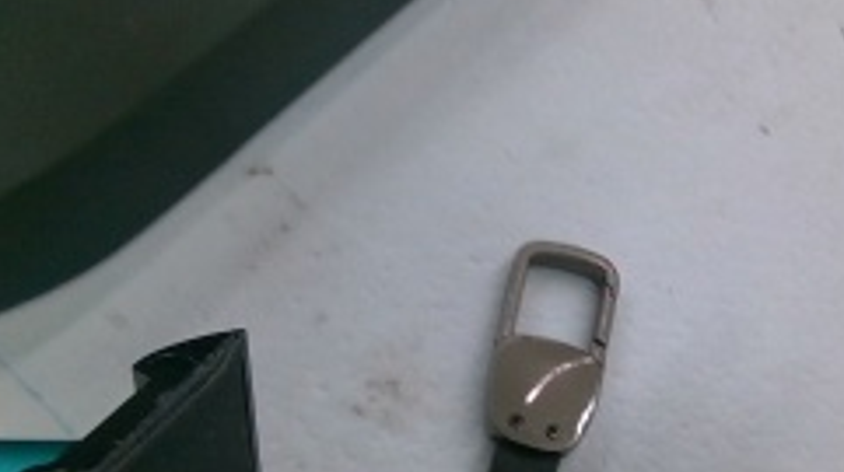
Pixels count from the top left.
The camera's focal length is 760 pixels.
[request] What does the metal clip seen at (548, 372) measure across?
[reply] 0.8 inches.
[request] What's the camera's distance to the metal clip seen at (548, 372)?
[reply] 5.5 inches.
